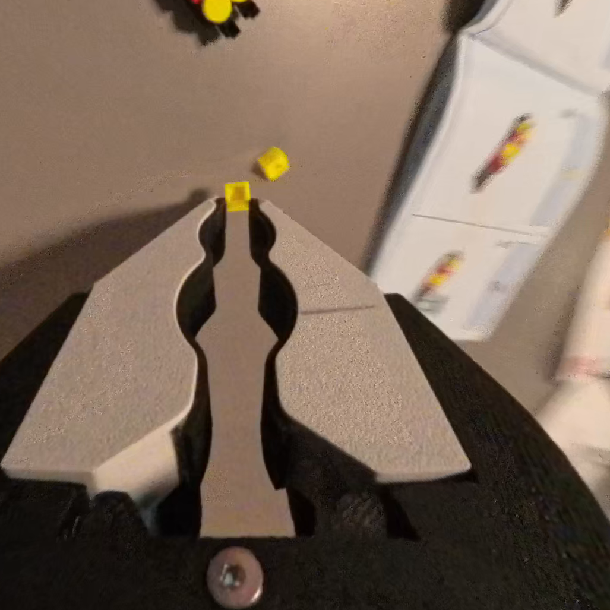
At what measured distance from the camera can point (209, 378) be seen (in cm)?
19.6

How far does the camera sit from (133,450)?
0.07m

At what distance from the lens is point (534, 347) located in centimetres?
33.5

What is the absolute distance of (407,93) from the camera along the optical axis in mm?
180

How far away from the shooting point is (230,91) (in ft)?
0.47

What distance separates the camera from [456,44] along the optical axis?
0.580ft

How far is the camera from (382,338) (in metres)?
0.09

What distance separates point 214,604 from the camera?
52 mm

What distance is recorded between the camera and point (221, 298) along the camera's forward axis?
0.592 ft
